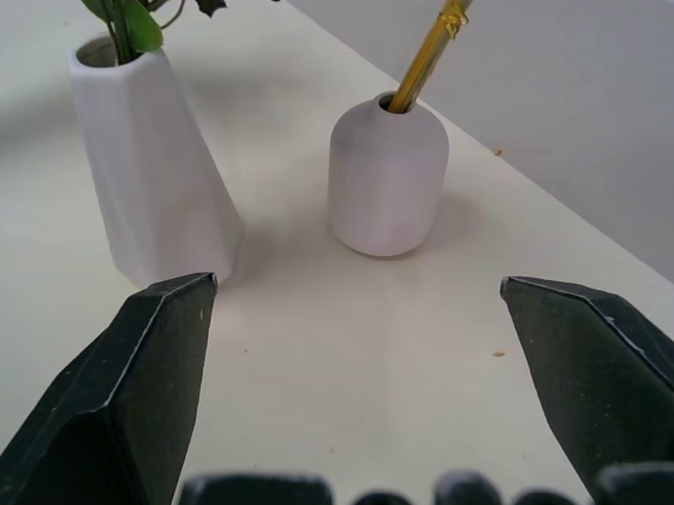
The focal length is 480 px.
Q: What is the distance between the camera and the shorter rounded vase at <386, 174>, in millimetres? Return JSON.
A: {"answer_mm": 270}
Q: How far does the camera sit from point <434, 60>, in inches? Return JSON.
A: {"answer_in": 9.7}
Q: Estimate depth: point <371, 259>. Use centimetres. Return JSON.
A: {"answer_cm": 31.6}
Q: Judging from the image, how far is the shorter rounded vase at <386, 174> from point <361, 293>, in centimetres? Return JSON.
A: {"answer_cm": 7.6}
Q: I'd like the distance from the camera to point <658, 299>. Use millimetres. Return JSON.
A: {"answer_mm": 305}
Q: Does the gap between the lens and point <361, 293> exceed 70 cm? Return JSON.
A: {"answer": false}
